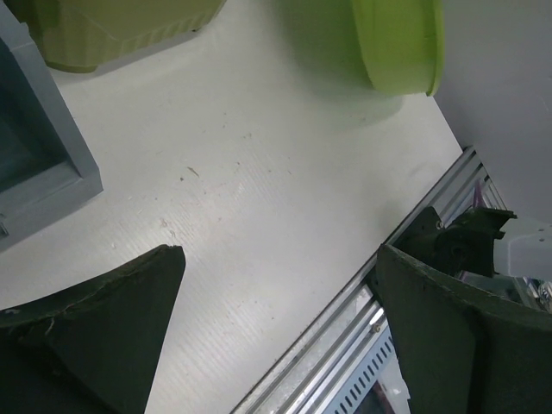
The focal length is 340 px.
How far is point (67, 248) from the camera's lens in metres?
0.307

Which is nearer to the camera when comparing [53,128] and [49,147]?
[53,128]

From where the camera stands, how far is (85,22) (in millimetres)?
260

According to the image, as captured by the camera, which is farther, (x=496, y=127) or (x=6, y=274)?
(x=496, y=127)

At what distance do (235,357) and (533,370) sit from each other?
0.350m

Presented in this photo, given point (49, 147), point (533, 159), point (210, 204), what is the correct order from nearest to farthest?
point (49, 147), point (210, 204), point (533, 159)

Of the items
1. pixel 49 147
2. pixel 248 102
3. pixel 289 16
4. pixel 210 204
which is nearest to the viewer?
pixel 49 147

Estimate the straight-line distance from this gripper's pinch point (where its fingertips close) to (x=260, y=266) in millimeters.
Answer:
257

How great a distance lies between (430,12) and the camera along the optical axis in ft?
1.043

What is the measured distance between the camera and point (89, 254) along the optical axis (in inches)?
12.41

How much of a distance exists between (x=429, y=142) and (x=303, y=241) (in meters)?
0.336

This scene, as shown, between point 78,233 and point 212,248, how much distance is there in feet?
0.433

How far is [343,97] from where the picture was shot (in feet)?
1.692

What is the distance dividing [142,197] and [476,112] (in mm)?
623

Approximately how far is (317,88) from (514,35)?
1.122 feet

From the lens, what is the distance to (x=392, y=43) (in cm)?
36.1

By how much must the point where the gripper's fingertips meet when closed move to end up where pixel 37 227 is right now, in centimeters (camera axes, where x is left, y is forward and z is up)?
(19.7, 12.7, 0.4)

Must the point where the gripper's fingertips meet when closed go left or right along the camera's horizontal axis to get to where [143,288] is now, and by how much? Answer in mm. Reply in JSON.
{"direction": "left", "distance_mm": 44}

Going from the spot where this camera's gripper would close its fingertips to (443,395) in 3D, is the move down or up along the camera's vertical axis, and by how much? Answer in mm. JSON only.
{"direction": "down", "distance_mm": 30}

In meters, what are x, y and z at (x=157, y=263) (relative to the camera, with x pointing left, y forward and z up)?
(0.044, 0.124, -0.020)

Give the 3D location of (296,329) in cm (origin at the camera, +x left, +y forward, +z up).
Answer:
(-2.4, 41.0, -14.5)

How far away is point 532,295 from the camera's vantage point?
69.1cm

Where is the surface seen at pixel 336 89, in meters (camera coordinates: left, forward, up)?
(-0.092, 0.511, 0.183)

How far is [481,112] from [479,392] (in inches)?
27.48

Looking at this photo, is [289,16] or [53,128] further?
[289,16]

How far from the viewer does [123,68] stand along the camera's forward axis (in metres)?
0.360

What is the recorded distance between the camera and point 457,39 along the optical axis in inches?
23.38
